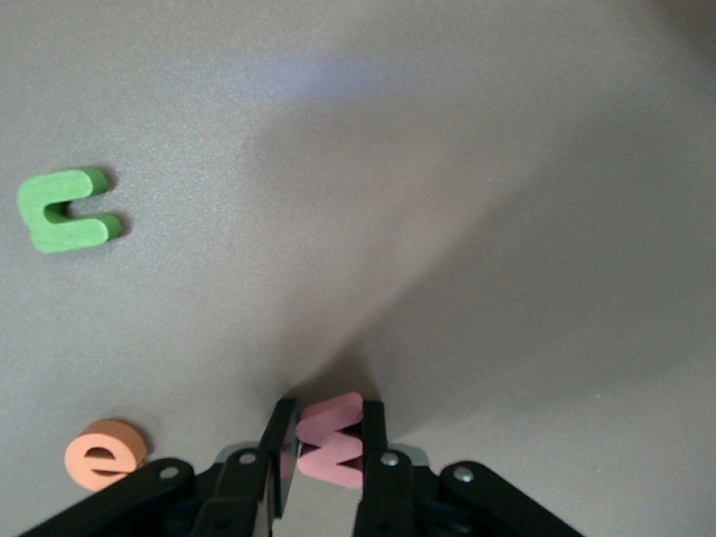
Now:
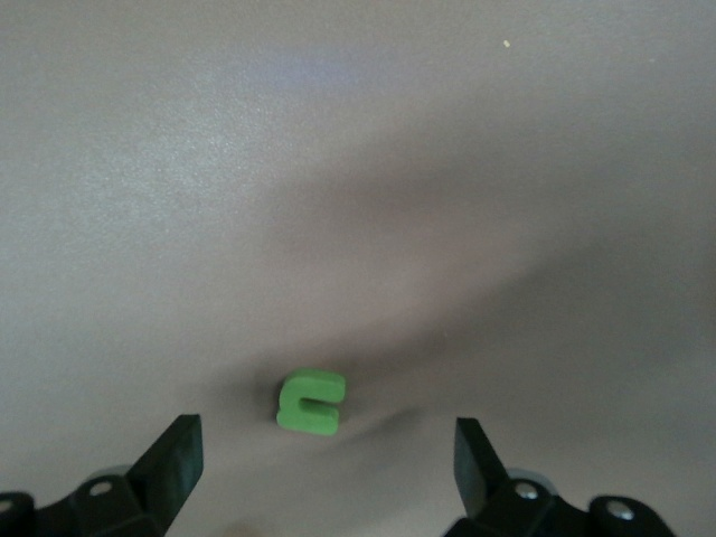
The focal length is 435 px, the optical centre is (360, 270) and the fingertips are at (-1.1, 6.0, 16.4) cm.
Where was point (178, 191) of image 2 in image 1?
out of view
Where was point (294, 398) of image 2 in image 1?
[37, 207]
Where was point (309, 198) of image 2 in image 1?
out of view
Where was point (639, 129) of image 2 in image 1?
out of view
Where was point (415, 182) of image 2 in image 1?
out of view
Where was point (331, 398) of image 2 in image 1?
[78, 194]
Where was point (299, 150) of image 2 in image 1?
out of view
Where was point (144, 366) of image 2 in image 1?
out of view
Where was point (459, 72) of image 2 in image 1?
out of view
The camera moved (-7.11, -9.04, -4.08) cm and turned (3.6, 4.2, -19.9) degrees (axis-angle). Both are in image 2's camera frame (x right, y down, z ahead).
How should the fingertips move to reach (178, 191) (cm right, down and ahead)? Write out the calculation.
Match in image 1: out of view, so can't triangulate
Estimated depth ≈ 15.8 cm
Right of the camera = (x - centre x) × depth / focal length = (178 - 360) × 15.8 / 435 = -6.6 cm
Down from the camera = (y - centre y) × depth / focal length = (191 - 270) × 15.8 / 435 = -2.9 cm
From the fingertips = (right, down, depth) - fingertips = (-6.6, -2.9, 15.8) - (-1.1, 6.0, 16.4) = (-5.5, -8.9, -0.6) cm
Would the fingertips close on that exact spot? no
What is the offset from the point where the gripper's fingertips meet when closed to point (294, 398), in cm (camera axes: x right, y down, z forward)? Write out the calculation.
Match in image 1: (37, 207)
Lens distortion: small
Corrected for the turn = (37, 207) rotated by (-3.6, -4.2, 19.9) degrees = (30, 116)
Parallax in y = 116 - 398 = -282 px
Pixels from centre = 116 - 270 = -154 px
Depth = (focal length × move down - pixels from centre × move ahead) / parallax = (435 × (-9.04) - (-154) × (-4.08)) / (-282) = (-3932.4 - 628.32) / (-282) = -4560.72 / (-282) = 16.2 cm
Right of the camera = (x - centre x) × depth / focal length = (294 - 360) × 16.2 / 435 = -2.5 cm
Down from the camera = (y - centre y) × depth / focal length = (398 - 270) × 16.2 / 435 = 4.8 cm
From the fingertips = (right, down, depth) - fingertips = (-2.5, 4.8, 16.2) - (-1.1, 6.0, 16.4) = (-1.4, -1.2, -0.2) cm
Would the fingertips close on that exact spot? maybe
